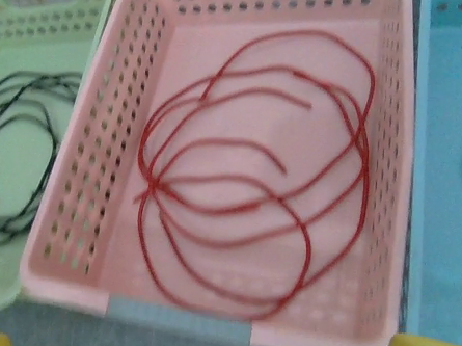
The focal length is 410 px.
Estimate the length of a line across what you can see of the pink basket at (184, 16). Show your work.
Physical size ~ 21.2 cm
Opposite edges: (69, 129), (411, 164)
Size in pixels = sqrt((411 - 69)**2 + (164 - 129)**2) = 344 px
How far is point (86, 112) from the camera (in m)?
0.288
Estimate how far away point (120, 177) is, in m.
0.335
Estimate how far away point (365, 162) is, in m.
0.292
